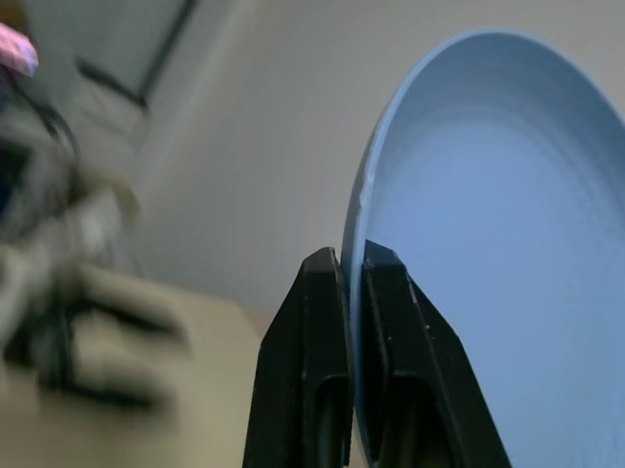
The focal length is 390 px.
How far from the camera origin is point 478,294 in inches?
5.25

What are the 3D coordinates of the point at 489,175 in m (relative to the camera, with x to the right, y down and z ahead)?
(0.069, -0.022, 0.146)

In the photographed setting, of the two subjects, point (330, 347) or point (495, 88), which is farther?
point (495, 88)

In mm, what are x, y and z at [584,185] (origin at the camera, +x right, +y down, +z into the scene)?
(127, -22, 174)

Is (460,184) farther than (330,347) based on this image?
Yes

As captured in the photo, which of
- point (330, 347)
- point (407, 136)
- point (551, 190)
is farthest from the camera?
point (551, 190)

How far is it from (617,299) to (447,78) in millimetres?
131

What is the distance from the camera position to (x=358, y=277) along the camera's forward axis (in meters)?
0.079

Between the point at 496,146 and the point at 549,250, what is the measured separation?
51 mm

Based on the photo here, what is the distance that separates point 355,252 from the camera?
79mm

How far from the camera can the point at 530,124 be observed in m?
0.157

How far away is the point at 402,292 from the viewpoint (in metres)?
0.071

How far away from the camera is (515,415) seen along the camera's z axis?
13.5cm

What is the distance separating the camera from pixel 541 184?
0.532ft

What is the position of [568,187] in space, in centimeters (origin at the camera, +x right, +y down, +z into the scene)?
(11.7, -2.1, 17.1)

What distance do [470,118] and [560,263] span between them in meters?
0.077

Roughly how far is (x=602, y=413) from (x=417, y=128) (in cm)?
13.9

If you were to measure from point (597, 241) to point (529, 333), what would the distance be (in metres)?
0.066

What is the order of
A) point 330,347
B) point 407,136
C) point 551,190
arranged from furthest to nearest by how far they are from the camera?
1. point 551,190
2. point 407,136
3. point 330,347

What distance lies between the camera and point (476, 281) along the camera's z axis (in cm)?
13.4

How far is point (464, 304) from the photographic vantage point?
129mm
